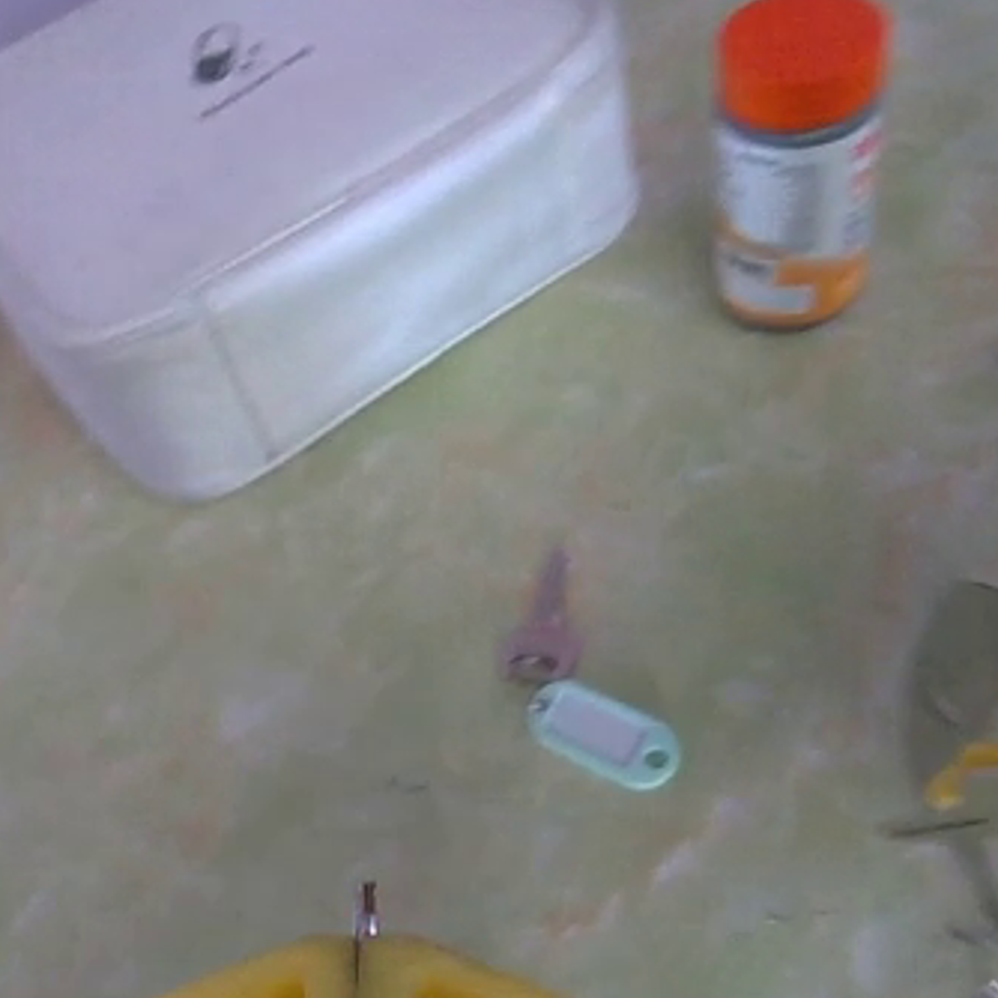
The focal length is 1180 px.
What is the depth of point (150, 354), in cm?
40.6
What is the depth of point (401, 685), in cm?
39.4
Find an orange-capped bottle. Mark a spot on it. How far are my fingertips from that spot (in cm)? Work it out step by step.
Where the fingertips would meet: pixel (357, 925), depth ≈ 9.5 cm
Orange-capped bottle: pixel (805, 52), depth ≈ 36.5 cm
Ahead = object depth − fingertip depth = 36.5 − 9.5 = 27.0 cm
Right of the fingertips ≈ 14.3 cm
Down from the fingertips ≈ -18.8 cm
Straight-line distance = √(ahead² + right² + down²) = √(27.0² + 14.3² + (-18.8)²) = 35.9 cm
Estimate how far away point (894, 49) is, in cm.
52.2
